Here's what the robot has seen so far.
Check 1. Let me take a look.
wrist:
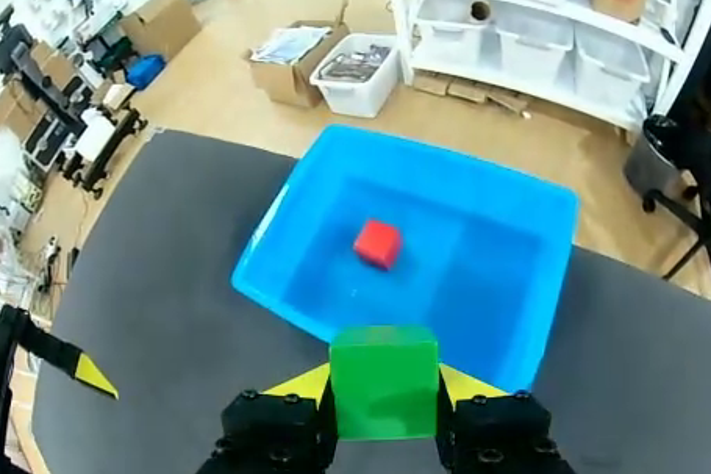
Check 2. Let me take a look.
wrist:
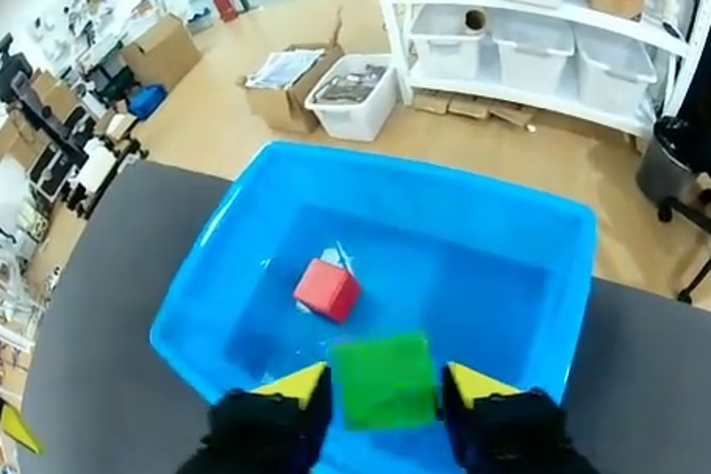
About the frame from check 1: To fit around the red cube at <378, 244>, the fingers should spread 3.6cm.
